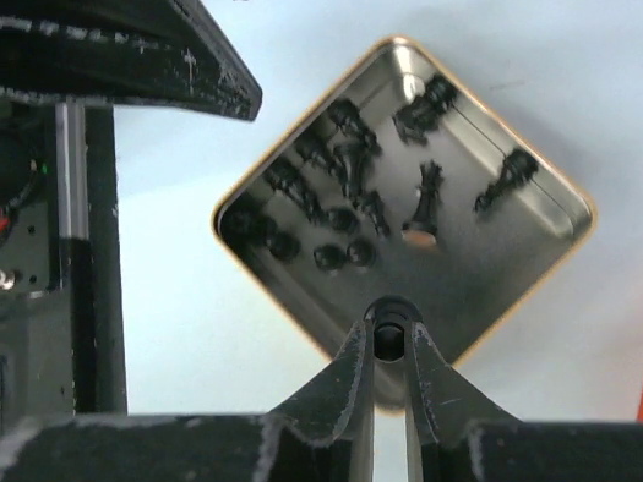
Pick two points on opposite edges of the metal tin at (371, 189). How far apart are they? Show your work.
True size: about 18.9 cm
Opposite edges: (300, 118), (501, 318)
Size in the image = sqrt((501 - 300)^2 + (318 - 118)^2) = 284 px
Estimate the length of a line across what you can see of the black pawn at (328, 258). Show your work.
True size: about 2.3 cm
Opposite edges: (314, 258), (345, 258)
Size in the image = 345 - 314 = 31 px
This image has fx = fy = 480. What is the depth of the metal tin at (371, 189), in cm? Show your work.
Depth = focal length * true size / size in the image = 480 * 18.9 / 284 = 31.9 cm
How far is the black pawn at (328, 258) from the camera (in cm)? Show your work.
Depth = focal length * true size / size in the image = 480 * 2.3 / 31 = 35.6 cm
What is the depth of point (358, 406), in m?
0.083
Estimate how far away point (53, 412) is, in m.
0.365
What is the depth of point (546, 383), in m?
0.328
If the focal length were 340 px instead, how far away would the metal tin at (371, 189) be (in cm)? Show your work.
Depth = focal length * true size / size in the image = 340 * 18.9 / 284 = 22.6 cm
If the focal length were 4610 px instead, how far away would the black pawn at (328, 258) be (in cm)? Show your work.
Depth = focal length * true size / size in the image = 4610 * 2.3 / 31 = 342.0 cm
